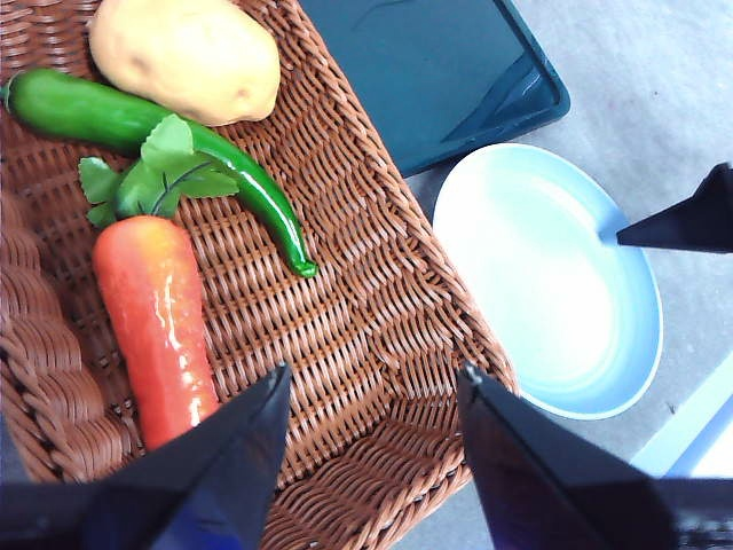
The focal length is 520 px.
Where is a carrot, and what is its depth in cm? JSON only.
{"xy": [149, 281], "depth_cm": 21.7}
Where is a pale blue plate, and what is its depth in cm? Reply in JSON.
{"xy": [525, 224], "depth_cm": 39.2}
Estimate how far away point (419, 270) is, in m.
0.27
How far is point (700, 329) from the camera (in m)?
0.44
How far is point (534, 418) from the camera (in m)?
0.09
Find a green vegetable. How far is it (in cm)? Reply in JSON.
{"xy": [168, 171], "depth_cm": 22.8}
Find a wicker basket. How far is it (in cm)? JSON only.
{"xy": [375, 332], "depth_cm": 29.1}
